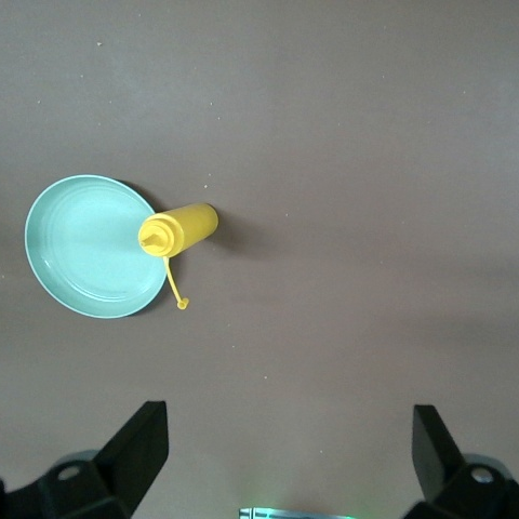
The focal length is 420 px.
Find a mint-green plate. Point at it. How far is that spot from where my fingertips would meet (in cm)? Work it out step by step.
Where the fingertips would meet: at (294, 413), depth: about 16.4 cm
Mint-green plate: at (87, 258), depth: about 58.7 cm
Ahead = object depth - fingertip depth = 58.7 - 16.4 = 42.3 cm
Right of the fingertips: about -32.0 cm
Down from the fingertips: about -6.3 cm
Distance = sqrt(ahead^2 + right^2 + down^2) = sqrt(42.3^2 + (-32.0)^2 + (-6.3)^2) = 53.4 cm
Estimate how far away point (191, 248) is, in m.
0.58
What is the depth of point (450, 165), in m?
0.54
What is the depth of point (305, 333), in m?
0.60
